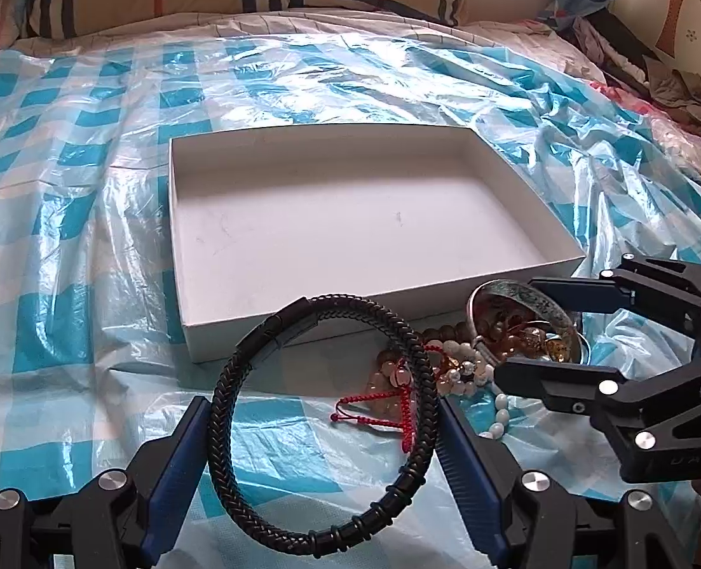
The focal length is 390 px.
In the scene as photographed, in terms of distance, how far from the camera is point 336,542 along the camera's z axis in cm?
8.9

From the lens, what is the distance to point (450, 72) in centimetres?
63.8

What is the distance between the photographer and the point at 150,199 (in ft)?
0.88

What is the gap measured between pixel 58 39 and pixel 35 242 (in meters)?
0.78

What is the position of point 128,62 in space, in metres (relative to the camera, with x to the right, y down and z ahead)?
(-0.375, -0.394, 0.519)

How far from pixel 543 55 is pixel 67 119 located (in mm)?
1128

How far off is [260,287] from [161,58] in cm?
56.9

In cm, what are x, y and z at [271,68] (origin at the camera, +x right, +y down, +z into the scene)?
(-11.6, -33.8, 53.3)

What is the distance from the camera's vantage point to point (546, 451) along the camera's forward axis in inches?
6.60

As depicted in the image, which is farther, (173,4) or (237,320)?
(173,4)

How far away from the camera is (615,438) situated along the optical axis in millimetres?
104

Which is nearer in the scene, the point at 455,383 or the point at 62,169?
the point at 455,383

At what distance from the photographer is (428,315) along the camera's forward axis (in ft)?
0.78

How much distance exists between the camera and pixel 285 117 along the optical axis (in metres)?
0.39

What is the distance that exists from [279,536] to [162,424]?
0.273 ft

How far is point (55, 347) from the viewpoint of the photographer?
6.92 inches

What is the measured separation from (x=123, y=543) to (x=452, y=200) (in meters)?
0.34

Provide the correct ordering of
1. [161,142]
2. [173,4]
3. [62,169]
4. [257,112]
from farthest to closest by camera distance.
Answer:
1. [173,4]
2. [257,112]
3. [161,142]
4. [62,169]

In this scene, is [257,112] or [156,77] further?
[156,77]

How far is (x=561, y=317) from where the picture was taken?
21.1 cm

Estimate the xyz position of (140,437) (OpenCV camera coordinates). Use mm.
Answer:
(-87, 64, 138)

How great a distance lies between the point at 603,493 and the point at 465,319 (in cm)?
13.9

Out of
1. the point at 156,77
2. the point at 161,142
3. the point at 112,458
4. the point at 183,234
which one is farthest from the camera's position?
the point at 156,77
